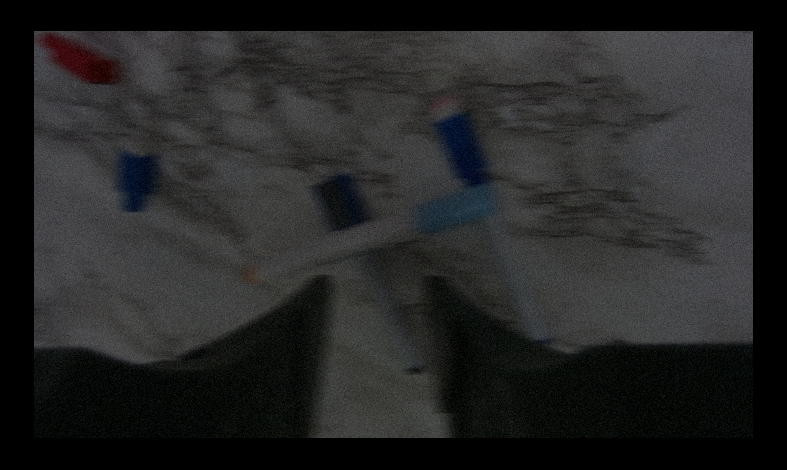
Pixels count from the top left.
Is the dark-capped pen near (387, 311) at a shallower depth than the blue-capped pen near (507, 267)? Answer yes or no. No.
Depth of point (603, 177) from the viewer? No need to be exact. Roughly 137 mm.
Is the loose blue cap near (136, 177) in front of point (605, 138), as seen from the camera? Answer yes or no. No.
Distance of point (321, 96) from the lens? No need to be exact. Roughly 159 mm.
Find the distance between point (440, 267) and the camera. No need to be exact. Roughly 168 mm.
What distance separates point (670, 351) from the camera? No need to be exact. Roughly 34 mm.
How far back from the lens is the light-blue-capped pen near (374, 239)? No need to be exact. Roughly 150 mm.
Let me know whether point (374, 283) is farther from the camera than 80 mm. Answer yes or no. Yes.
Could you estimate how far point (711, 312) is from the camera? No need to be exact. Roughly 141 mm.
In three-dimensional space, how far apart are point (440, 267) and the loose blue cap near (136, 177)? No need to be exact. Roughly 165 mm.
